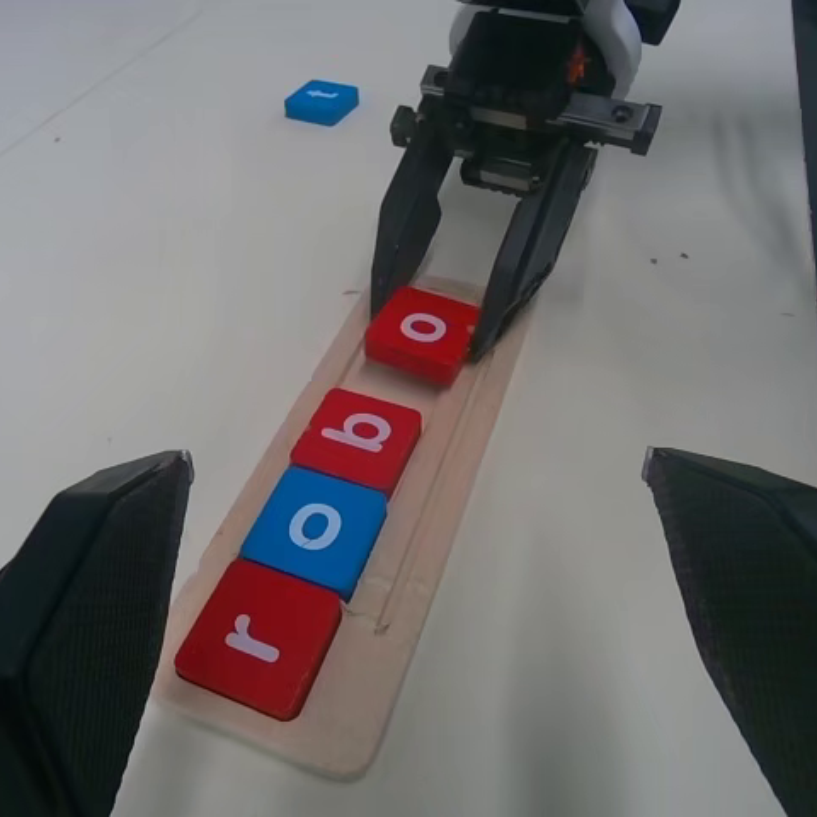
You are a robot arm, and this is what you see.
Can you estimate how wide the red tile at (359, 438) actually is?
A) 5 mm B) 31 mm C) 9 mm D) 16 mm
B
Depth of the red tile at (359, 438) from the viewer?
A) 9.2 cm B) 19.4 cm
B
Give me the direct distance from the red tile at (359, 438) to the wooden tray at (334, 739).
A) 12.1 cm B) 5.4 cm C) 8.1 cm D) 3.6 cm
C
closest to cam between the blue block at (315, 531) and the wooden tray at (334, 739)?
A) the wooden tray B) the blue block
A
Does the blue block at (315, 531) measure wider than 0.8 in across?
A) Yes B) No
A
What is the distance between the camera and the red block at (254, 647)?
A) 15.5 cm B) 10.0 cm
A
